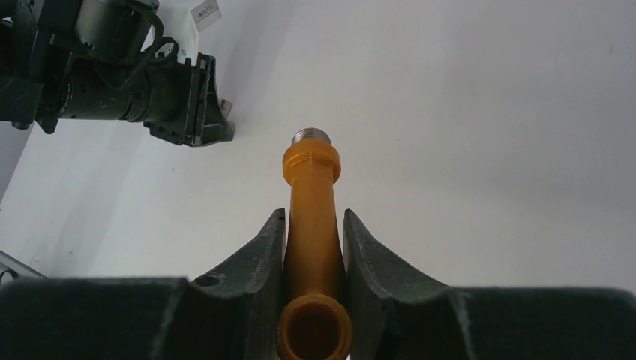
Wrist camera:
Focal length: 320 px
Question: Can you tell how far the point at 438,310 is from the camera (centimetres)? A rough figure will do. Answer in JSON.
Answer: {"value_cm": 4}

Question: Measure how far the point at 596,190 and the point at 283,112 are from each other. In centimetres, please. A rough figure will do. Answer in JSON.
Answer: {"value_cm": 33}

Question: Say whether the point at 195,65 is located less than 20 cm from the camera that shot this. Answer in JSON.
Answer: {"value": false}

